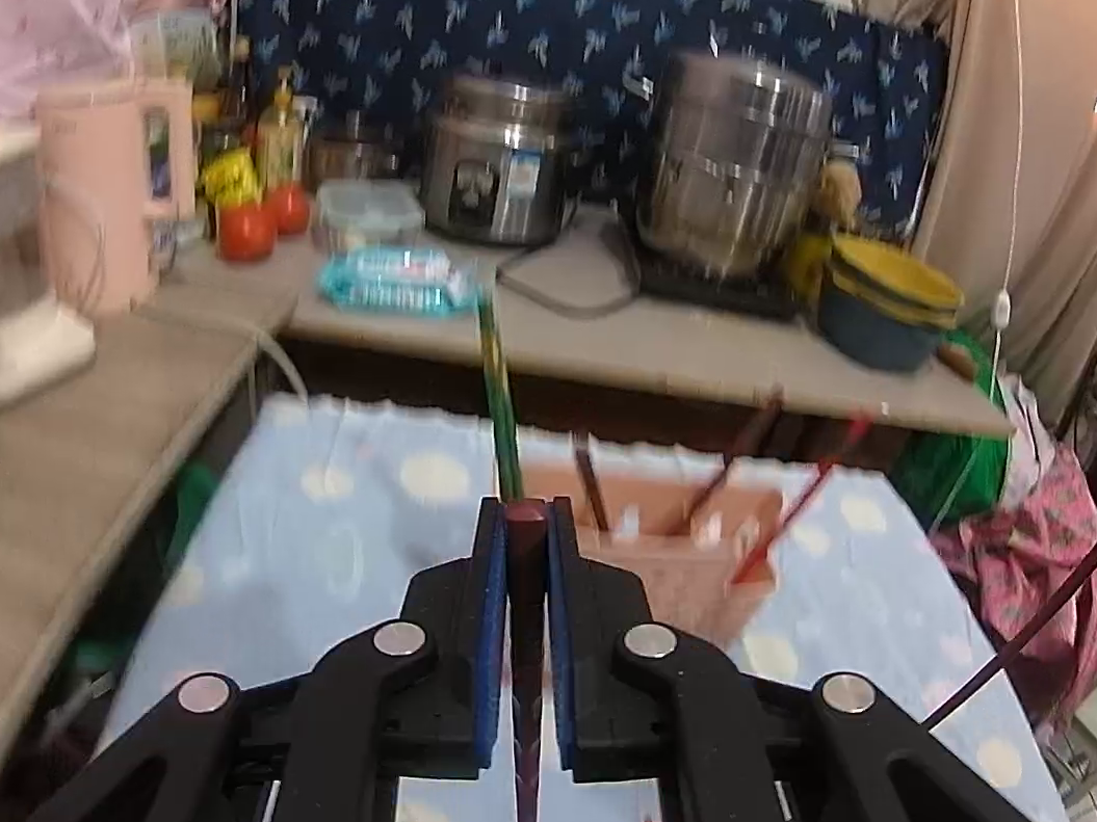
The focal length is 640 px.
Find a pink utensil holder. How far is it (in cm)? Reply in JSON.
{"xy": [671, 548], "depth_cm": 32.3}
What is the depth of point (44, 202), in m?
0.486
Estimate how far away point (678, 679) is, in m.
0.070
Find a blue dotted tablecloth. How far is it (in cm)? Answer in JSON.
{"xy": [338, 558], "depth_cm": 44.4}
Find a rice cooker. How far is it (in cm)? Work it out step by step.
Location: (499, 174)
Opposite edges: (488, 244), (505, 76)
Apparent size = sqrt((505 - 488)**2 + (244 - 76)**2) = 169 px
Actual size ~ 26.2 cm
Depth = focal length * actual size / apparent size = 640 * 26.2 / 169 = 99.2 cm
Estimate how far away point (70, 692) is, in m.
0.296
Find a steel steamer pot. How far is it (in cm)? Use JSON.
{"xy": [733, 163], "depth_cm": 85.1}
